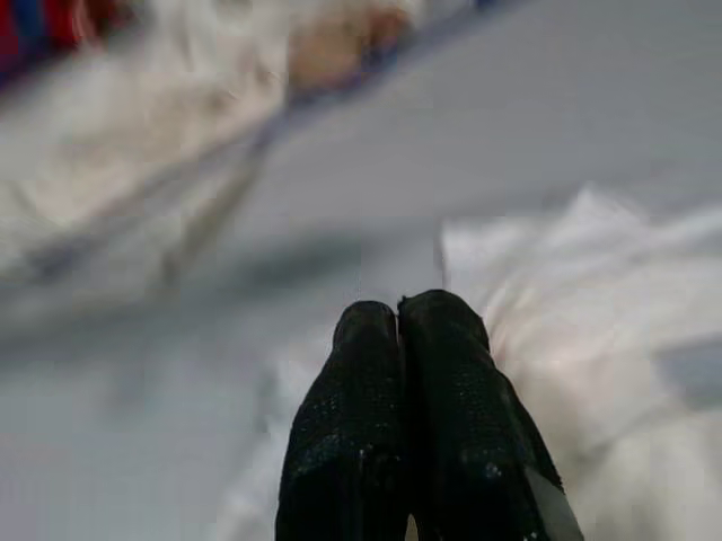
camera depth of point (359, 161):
0.29 m
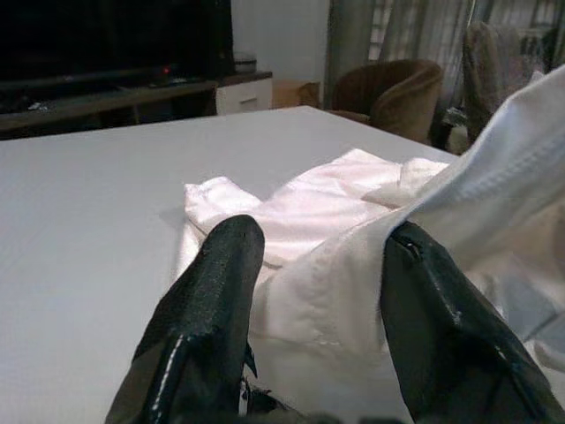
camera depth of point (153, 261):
0.29 m
